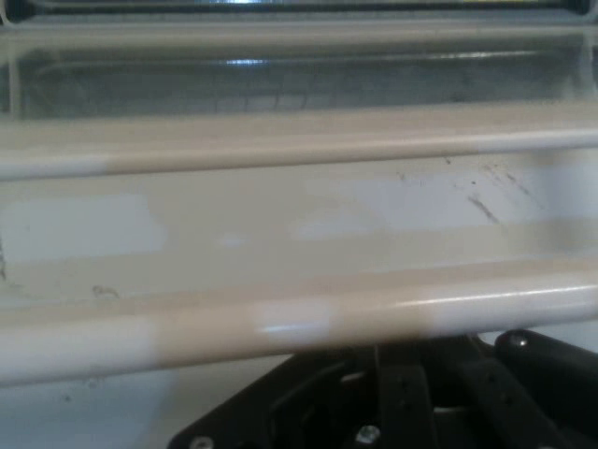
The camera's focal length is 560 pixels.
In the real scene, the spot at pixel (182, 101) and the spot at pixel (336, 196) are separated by 12.2 centimeters, point to point.
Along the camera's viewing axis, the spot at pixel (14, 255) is 30.0 centimeters out.
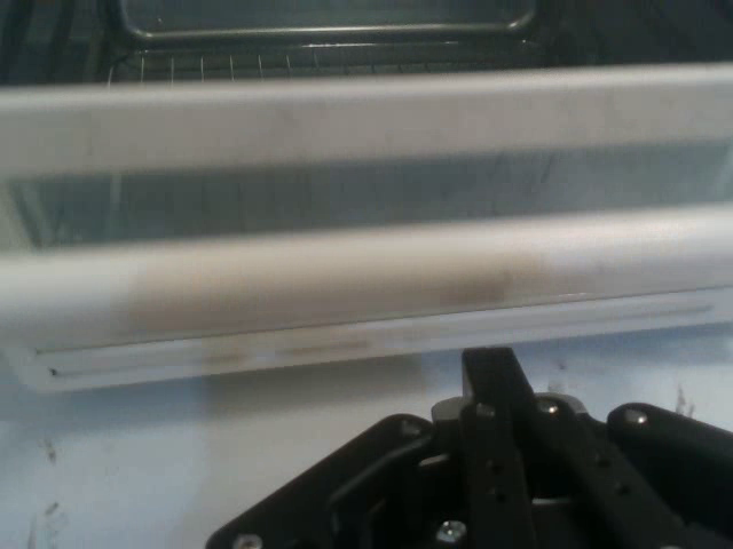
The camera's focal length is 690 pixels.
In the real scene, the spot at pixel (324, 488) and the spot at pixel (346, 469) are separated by 0.7 centimeters, point to point.
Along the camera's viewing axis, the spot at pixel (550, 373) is 45.2 centimeters out.
